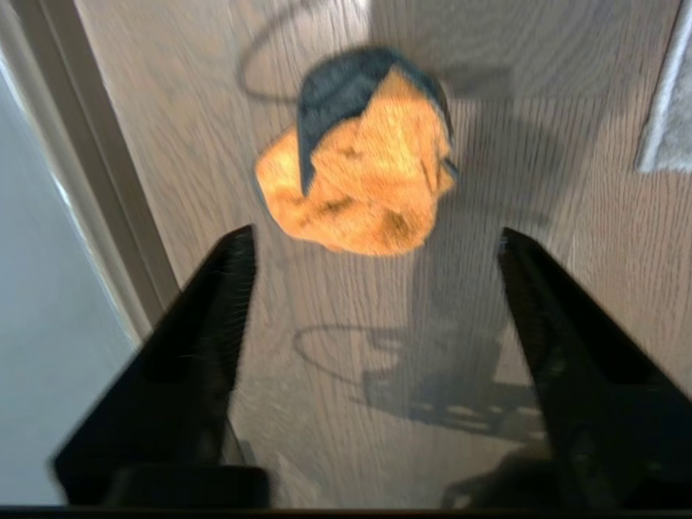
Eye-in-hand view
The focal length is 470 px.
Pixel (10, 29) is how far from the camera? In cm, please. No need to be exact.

29 centimeters

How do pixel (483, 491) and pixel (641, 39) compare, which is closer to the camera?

pixel (641, 39)

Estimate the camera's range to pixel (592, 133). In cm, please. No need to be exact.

33 centimeters

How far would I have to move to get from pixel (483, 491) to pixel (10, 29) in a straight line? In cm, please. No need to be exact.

69 centimeters

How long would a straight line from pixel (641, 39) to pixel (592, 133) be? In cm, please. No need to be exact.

6 centimeters

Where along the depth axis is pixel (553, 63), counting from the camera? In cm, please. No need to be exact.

31 centimeters

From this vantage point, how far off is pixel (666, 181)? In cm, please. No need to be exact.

35 centimeters

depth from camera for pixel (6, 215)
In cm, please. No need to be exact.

30 centimeters

